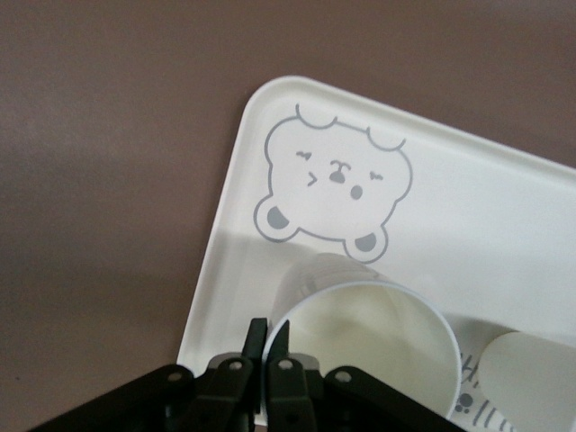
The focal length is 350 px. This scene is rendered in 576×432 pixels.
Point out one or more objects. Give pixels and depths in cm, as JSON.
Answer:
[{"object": "tray", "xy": [486, 207], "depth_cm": 24.8}, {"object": "free cup", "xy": [531, 379], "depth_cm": 21.2}]

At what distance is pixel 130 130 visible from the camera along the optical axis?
0.708ft

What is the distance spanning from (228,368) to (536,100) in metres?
0.28

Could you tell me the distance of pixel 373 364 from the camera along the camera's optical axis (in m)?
0.19

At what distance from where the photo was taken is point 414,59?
23.7 cm

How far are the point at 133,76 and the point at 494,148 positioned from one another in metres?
0.24

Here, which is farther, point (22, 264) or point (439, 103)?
point (439, 103)

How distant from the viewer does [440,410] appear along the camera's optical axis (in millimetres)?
140

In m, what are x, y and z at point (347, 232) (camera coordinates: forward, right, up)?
(0.234, 0.038, -0.009)

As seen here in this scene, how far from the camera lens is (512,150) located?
23.9cm

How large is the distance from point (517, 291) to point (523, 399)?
7.7 centimetres

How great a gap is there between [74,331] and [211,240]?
0.347 feet

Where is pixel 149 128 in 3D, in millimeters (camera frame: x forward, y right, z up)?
(217, -88, 57)

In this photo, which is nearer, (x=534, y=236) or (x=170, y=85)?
(x=170, y=85)

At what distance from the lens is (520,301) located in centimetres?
25.8

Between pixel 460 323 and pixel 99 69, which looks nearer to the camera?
pixel 99 69

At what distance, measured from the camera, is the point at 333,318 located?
216 mm

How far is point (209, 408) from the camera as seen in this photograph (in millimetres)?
91
